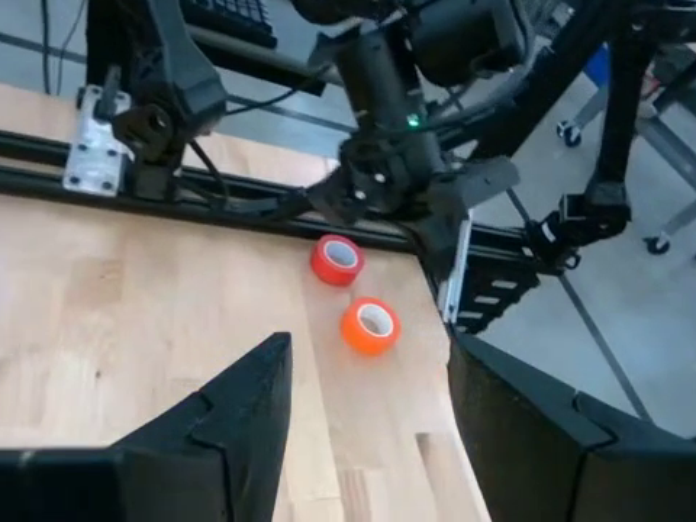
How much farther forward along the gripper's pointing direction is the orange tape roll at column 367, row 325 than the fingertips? about 370 millimetres
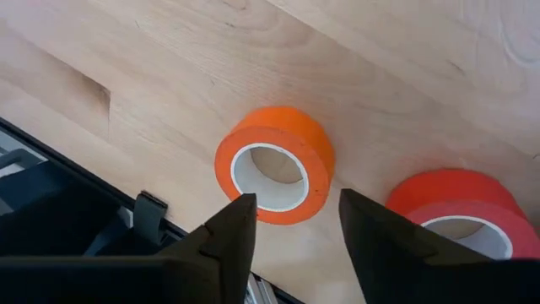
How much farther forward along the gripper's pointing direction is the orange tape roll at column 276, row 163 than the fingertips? about 57 millimetres
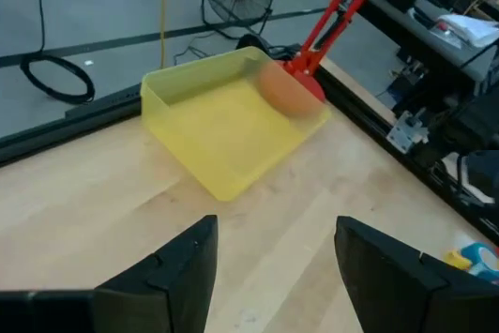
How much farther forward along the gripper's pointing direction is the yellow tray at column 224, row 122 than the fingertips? about 384 millimetres
